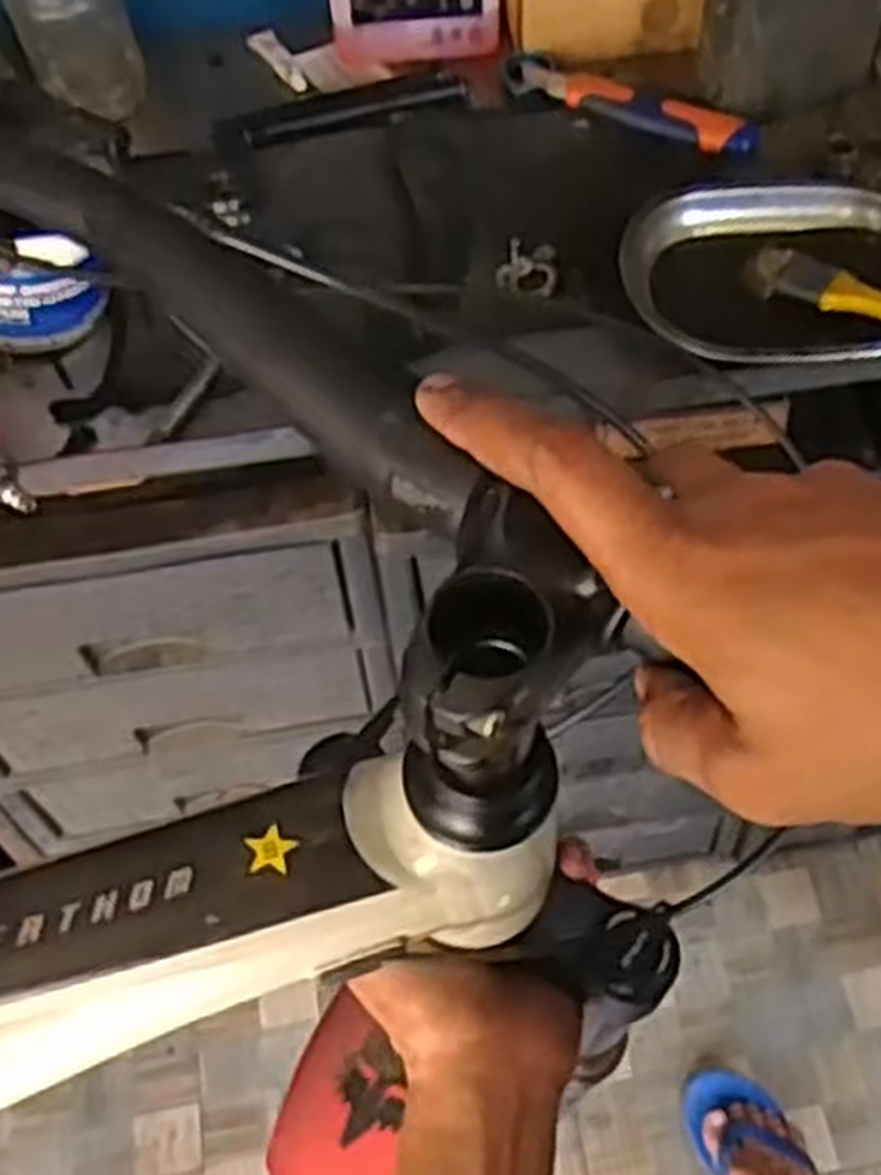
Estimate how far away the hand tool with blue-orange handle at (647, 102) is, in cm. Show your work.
Edge pixels: (507, 66), (757, 143)
Real span ≈ 18.9 cm
Span in the image = √((757 − 507)² + (143 − 66)²) = 262 px
Focal length ≈ 1250 px
Distance from the camera = focal length × real span / span in the image = 1250 × 18.9 / 262 = 90.2 cm
